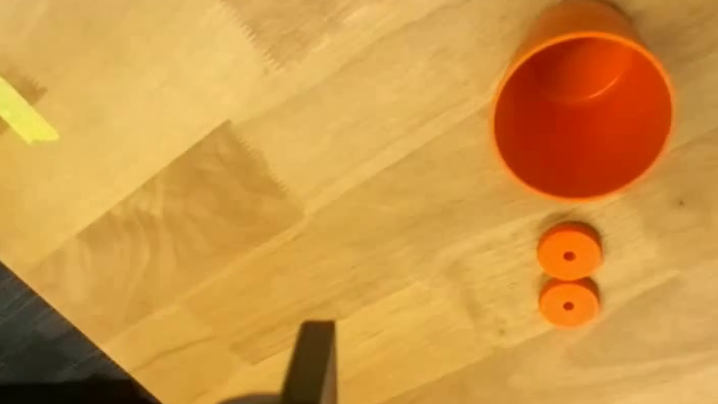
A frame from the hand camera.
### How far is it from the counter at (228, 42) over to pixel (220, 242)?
~140 millimetres

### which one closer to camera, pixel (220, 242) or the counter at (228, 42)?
the counter at (228, 42)

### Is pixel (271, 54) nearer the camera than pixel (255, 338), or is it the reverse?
pixel (271, 54)

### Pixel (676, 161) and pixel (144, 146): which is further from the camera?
pixel (144, 146)

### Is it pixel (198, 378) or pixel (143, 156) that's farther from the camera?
pixel (198, 378)

